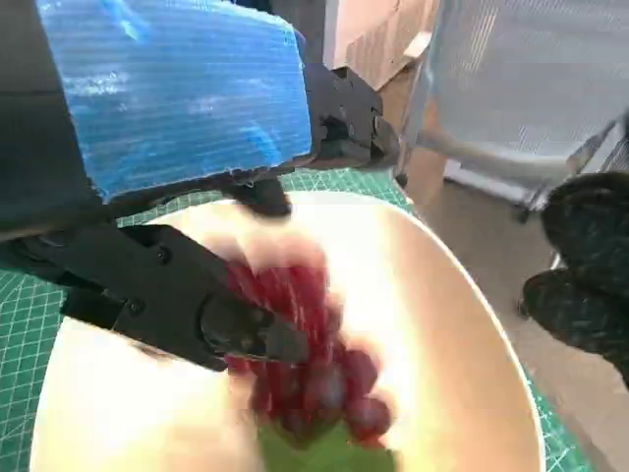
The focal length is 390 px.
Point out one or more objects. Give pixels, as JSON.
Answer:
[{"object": "green leaf", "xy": [313, 450]}]

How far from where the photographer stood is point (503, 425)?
0.20 m

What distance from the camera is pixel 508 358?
208 mm

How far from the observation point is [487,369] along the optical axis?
0.705ft
